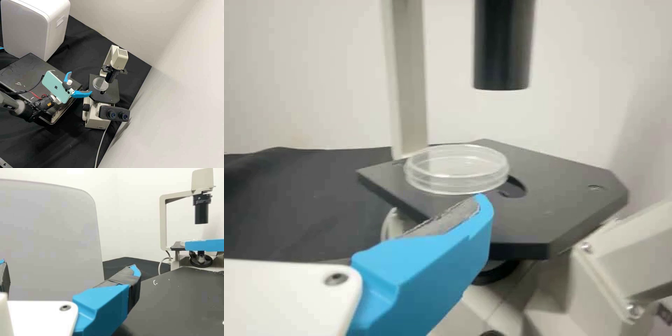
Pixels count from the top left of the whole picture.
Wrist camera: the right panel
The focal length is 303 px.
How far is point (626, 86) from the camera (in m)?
0.61
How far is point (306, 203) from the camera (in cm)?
63.4
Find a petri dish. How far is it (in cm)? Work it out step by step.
Location: (456, 166)
Edge pixels: (403, 169), (509, 169)
Size in pixels = 509 - 403 = 106 px
True size ≈ 9.4 cm
Depth = focal length × true size / size in pixels = 303 × 9.4 / 106 = 26.9 cm
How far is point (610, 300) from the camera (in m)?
0.18
